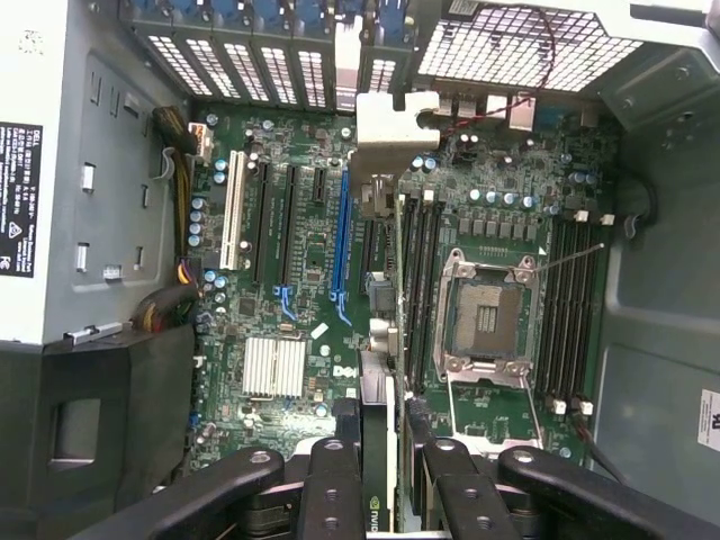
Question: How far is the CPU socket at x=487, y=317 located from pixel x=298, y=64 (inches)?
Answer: 8.7 in

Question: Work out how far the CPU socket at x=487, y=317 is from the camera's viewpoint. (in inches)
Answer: 13.3 in

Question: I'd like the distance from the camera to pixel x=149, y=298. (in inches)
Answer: 10.5 in

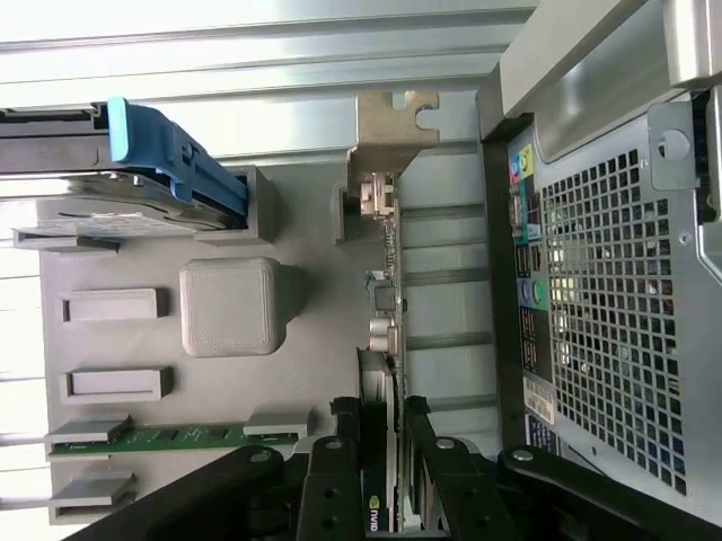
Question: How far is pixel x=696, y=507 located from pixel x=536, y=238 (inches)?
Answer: 5.2 in

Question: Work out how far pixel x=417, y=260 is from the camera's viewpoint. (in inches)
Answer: 10.8 in

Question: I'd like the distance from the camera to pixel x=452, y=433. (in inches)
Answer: 10.8 in

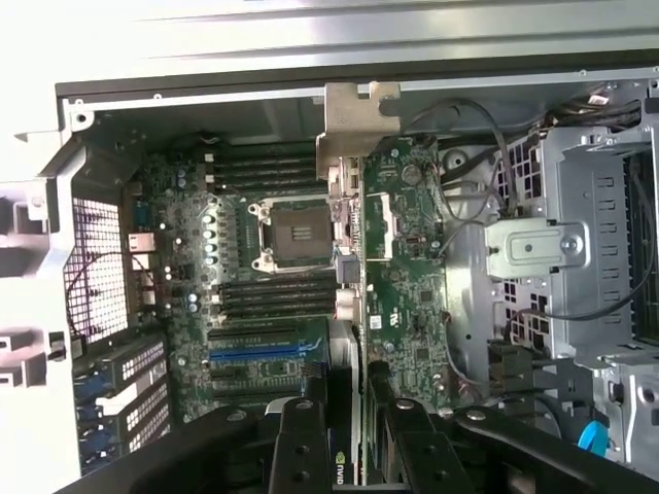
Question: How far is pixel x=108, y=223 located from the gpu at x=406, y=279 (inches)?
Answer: 11.1 in

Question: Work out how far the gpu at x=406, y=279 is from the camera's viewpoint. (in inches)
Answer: 16.2 in

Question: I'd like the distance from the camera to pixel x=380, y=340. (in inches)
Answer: 16.2 in

